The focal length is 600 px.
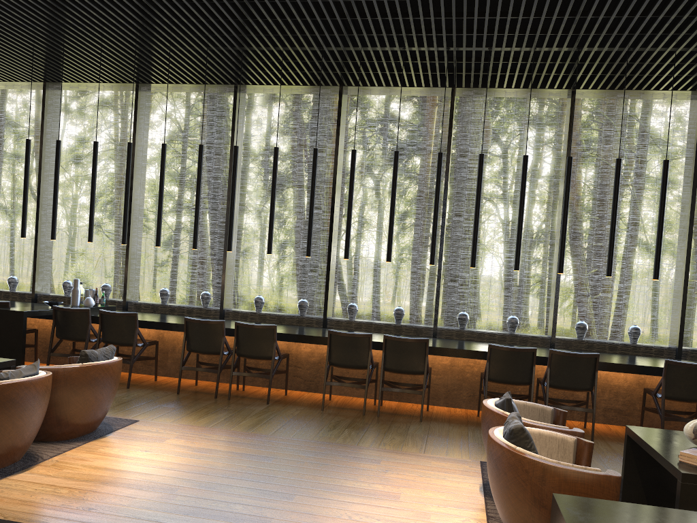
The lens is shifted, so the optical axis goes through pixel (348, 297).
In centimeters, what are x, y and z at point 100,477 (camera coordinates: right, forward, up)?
(-157, 381, -114)

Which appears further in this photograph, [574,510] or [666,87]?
[666,87]

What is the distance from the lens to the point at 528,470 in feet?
9.44

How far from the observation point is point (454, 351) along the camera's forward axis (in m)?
6.41

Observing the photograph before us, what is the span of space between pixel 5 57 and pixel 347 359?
6.16 m

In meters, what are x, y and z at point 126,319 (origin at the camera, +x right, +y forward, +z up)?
(-2.43, 6.61, -0.25)

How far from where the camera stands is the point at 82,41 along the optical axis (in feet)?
23.8

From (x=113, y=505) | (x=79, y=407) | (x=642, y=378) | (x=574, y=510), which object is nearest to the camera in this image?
(x=574, y=510)

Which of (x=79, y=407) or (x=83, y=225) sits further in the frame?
(x=83, y=225)

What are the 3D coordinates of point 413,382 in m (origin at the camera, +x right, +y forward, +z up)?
(0.74, 6.83, -0.96)

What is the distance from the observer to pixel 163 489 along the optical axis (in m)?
3.68

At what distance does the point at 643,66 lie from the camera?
6662 mm

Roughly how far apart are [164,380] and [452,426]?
11.3 feet

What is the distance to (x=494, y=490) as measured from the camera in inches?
123

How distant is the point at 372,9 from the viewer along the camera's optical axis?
20.6ft

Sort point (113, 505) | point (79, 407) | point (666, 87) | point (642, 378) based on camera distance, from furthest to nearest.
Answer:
point (666, 87), point (642, 378), point (79, 407), point (113, 505)

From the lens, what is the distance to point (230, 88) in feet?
28.2

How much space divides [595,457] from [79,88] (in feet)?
28.2

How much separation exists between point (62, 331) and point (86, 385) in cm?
269

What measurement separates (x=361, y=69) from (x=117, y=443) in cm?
519

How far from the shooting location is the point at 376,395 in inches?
259

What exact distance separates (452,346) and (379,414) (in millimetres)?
1197

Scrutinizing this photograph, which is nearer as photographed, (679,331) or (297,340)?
(297,340)
